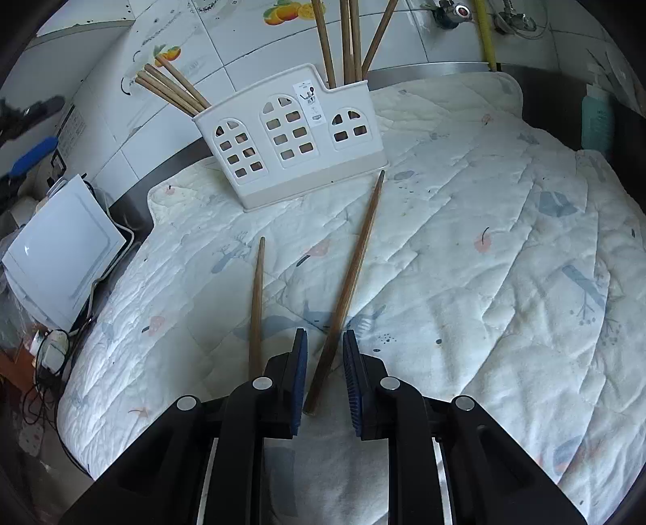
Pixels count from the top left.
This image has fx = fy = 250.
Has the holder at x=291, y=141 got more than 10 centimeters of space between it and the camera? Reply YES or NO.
YES

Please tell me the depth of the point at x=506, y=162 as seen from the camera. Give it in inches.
8 inches

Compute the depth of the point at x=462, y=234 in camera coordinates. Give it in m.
0.15 meters

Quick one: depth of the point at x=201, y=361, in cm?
16 centimeters

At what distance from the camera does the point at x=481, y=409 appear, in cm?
6 centimeters

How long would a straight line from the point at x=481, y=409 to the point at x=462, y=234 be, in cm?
13 centimeters

